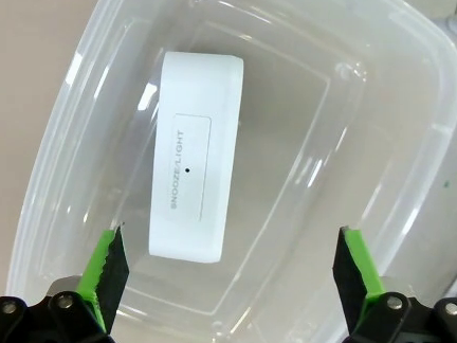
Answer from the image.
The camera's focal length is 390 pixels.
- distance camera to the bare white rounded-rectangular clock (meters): 0.225
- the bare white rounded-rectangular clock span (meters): 0.130
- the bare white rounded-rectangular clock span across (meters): 0.046
